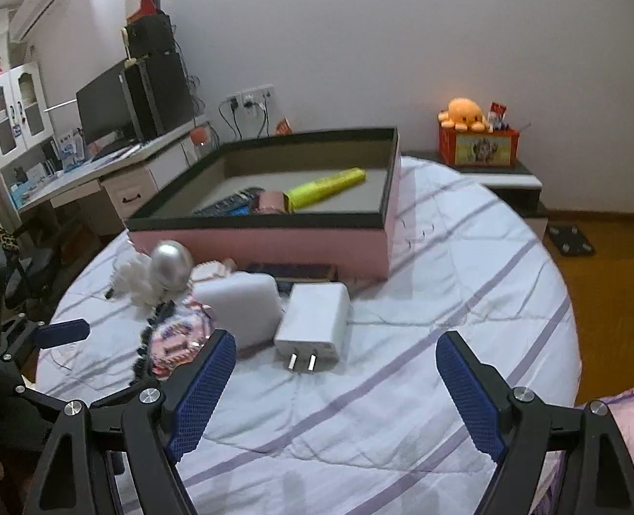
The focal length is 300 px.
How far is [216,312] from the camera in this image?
177 millimetres

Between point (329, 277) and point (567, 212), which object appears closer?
point (329, 277)

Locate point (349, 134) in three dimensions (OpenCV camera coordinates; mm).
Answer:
(43, -168, 384)

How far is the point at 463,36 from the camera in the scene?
0.890m

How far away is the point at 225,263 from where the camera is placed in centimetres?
25.1

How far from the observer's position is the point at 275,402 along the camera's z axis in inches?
6.22

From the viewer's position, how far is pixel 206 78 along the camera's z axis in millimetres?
1185

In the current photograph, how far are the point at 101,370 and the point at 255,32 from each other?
137.3cm

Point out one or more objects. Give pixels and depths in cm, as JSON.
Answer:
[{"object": "striped bed cover", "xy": [388, 409], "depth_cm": 14.2}]

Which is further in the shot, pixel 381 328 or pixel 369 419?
pixel 381 328

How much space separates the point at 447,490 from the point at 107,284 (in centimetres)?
36.8

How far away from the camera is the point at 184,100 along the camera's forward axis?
115.1 centimetres

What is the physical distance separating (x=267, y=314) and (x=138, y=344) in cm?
12.5

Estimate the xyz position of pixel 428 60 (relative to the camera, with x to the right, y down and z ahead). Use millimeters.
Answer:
(459, -837, 1003)

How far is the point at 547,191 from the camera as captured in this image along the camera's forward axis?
4.036 feet

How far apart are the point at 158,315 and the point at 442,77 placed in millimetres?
1334

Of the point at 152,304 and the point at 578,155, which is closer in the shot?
the point at 152,304

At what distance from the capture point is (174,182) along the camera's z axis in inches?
13.95
